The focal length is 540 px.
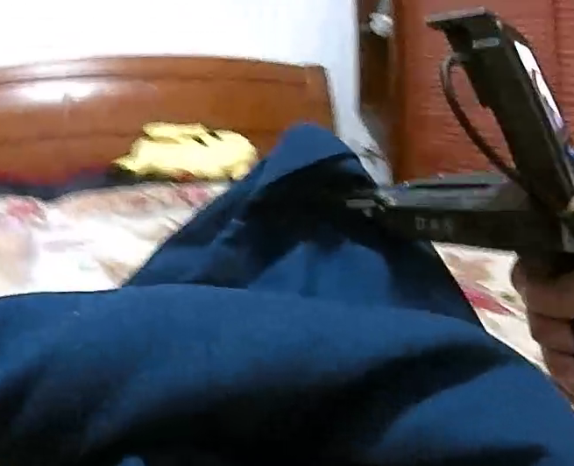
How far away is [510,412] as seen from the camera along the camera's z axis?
0.426ft

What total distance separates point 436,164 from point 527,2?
0.633 metres

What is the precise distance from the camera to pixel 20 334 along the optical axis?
4.56 inches

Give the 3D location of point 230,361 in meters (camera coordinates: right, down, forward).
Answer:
(-0.013, 0.029, 0.119)

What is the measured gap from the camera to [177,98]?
1878 millimetres

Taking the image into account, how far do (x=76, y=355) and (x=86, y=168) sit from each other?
167.4cm

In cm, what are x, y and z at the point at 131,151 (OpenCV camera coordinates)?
(-51.3, -29.3, 180.2)

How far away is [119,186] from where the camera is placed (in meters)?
1.579

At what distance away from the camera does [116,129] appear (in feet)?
5.854

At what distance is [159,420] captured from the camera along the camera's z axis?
0.365ft

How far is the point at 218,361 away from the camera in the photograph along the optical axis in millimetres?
119

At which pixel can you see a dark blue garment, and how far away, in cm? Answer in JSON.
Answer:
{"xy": [281, 399], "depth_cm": 11.8}

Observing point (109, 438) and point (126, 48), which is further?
point (126, 48)

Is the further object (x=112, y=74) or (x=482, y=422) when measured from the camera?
(x=112, y=74)

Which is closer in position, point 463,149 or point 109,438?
point 109,438

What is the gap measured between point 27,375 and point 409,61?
1.884 metres

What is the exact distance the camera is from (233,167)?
1.741 m
